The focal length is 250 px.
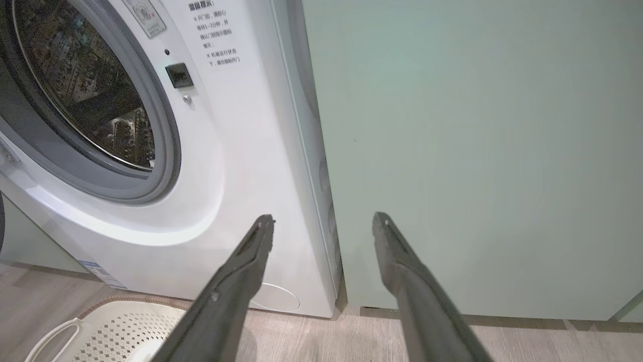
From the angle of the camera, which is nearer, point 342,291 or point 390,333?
point 390,333

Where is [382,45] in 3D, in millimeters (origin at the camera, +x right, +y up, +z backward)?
(48, 104, -184)

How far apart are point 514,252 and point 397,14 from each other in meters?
0.298

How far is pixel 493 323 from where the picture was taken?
448 mm

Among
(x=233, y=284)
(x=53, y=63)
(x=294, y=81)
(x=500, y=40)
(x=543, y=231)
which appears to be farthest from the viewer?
(x=53, y=63)

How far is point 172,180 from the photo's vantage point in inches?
13.44

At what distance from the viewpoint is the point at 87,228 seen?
433 mm

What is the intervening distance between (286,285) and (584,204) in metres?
0.406

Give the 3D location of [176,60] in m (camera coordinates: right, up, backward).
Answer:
(-0.136, 0.116, -0.228)

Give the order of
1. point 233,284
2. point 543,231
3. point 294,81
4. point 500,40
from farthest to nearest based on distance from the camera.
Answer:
point 543,231 > point 294,81 > point 500,40 > point 233,284

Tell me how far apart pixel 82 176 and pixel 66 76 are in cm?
20.3

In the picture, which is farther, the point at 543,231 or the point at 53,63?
the point at 53,63

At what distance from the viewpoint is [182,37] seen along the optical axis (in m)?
0.198

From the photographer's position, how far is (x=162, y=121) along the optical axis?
274 mm

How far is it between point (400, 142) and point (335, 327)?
417 millimetres

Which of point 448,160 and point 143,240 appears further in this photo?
point 143,240

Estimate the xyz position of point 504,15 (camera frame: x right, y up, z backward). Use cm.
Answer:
(12.7, 11.5, -16.0)

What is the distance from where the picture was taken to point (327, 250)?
37.8 centimetres

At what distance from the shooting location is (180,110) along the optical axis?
26.3cm

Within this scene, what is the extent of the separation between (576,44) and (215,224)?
0.414 metres

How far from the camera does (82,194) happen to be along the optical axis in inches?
15.73

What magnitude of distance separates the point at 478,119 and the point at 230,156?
0.793ft

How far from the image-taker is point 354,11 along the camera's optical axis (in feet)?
0.572
